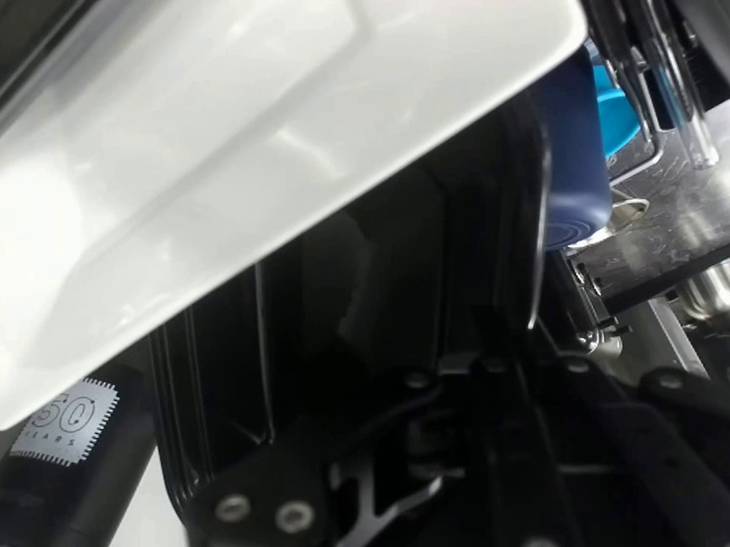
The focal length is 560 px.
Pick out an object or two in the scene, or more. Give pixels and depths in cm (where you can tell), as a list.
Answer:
- lunchbox [383,280]
- white dish [285,168]: 12.3 cm

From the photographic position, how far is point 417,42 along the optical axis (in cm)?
10.8

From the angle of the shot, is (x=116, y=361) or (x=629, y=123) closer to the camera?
(x=116, y=361)

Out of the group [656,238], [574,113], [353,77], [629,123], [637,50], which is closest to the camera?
[353,77]

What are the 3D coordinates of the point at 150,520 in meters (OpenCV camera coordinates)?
(-0.138, 0.160, 0.373)

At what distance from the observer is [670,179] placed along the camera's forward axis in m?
0.827

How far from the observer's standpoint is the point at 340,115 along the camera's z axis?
0.118 m

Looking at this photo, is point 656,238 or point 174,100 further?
point 656,238

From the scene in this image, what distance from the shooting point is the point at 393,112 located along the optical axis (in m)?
0.107

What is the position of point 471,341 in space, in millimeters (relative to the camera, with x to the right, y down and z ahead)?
(31, 20, 160)

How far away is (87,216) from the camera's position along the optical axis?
17.1 centimetres

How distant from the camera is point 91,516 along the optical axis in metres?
0.340

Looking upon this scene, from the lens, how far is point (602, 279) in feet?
4.264

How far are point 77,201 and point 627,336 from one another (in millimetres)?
1577

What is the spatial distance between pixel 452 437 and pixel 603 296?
58.40 inches

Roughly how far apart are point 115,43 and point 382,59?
0.342 feet

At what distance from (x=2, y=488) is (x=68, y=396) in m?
0.058

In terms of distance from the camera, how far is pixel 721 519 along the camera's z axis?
0.070m
